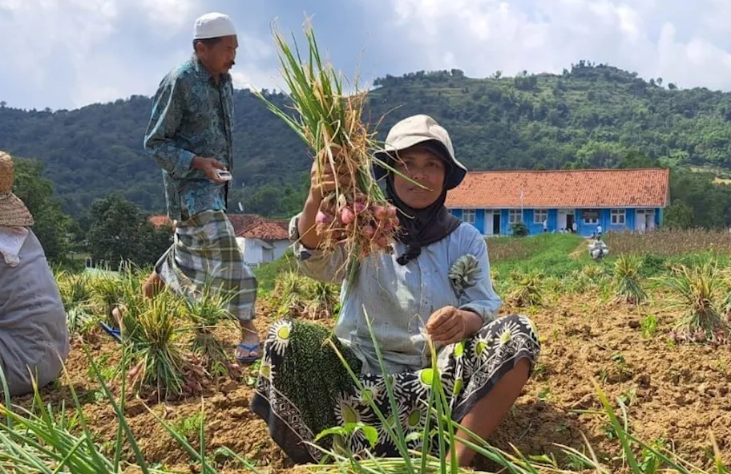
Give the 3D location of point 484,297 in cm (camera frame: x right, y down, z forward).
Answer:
(40, 20, 243)

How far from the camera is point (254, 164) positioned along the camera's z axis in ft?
229

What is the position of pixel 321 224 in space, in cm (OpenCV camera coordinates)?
(-14, -4, 223)

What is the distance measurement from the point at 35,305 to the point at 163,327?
0.54m

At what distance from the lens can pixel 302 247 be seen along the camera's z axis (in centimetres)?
242

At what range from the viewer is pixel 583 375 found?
3062 mm

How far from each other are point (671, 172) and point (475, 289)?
5509 centimetres

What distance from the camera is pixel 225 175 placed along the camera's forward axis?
3.72 metres

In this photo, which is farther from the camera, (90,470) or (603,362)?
(603,362)

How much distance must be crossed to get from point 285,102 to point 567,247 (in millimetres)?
24987

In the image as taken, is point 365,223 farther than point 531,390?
No

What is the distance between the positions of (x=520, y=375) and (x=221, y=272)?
2086mm

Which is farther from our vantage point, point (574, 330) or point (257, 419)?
point (574, 330)

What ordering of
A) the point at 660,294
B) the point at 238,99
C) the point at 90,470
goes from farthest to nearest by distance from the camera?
the point at 238,99, the point at 660,294, the point at 90,470

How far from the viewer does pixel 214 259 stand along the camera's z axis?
386cm

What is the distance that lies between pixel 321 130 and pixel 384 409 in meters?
0.97

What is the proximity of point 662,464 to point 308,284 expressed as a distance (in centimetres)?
348

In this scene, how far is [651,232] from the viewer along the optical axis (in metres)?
25.8

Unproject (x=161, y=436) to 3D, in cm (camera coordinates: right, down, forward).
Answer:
(-76, 74, 261)

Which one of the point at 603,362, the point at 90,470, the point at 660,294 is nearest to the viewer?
the point at 90,470

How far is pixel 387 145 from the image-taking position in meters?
2.36

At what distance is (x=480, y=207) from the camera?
44.4 m

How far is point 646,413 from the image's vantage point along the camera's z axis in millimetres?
2682
